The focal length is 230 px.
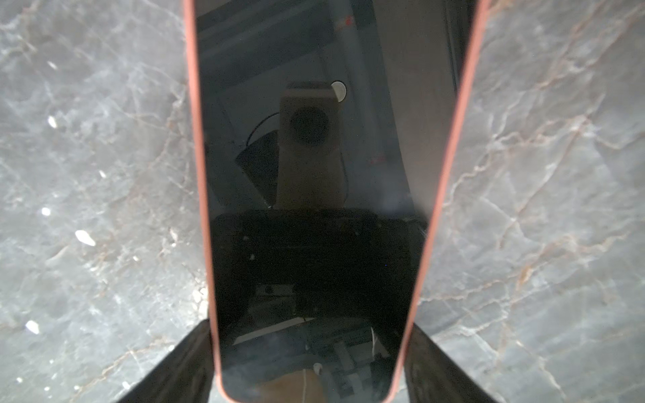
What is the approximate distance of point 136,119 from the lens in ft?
0.238

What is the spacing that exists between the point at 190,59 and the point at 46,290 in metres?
0.103

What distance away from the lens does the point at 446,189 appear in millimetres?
81

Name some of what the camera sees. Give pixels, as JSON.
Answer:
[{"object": "phone", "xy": [314, 174]}]

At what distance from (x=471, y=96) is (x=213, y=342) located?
0.394 ft

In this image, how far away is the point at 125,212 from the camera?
0.081 metres

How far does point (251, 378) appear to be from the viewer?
0.093m

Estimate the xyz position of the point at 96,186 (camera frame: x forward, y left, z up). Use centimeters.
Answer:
(7.8, 7.4, 0.5)

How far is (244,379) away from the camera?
93mm

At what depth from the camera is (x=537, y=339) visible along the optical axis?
101 mm

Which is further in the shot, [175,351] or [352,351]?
[352,351]

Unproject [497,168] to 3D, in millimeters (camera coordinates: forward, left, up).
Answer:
(79, -66, 11)

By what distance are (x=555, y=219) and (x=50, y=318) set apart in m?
0.204

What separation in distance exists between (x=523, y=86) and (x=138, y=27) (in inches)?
4.68

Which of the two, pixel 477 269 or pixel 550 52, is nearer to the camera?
pixel 550 52

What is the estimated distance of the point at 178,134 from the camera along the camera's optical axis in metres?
0.074

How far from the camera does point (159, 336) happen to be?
97 mm
